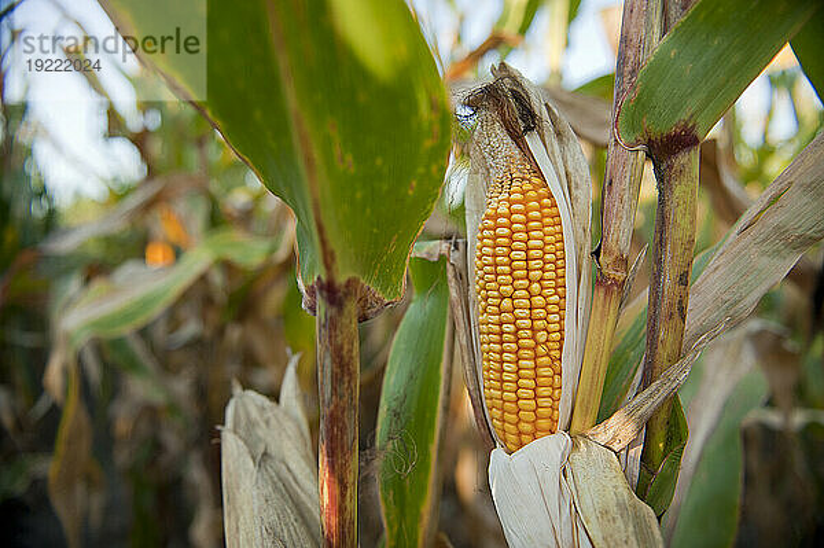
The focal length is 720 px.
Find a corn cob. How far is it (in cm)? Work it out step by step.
Position in the image: (522, 305)
Opposite edges: (519, 160), (522, 445)
Span in the image = sqrt((522 - 519)**2 + (445 - 160)**2) = 285 px
Physical span ~ 15.8 cm
Depth = focal length * physical span / span in the image = 720 * 15.8 / 285 = 39.9 cm
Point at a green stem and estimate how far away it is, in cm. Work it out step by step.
Position in the image: (669, 283)
Opposite edges: (653, 470), (680, 151)
Span in the image = sqrt((680 - 653)**2 + (470 - 151)**2) = 320 px
Physical span ~ 16.8 cm
Depth = focal length * physical span / span in the image = 720 * 16.8 / 320 = 37.8 cm
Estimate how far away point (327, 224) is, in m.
0.316
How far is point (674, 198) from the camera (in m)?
0.373
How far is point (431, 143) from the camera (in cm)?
31.0
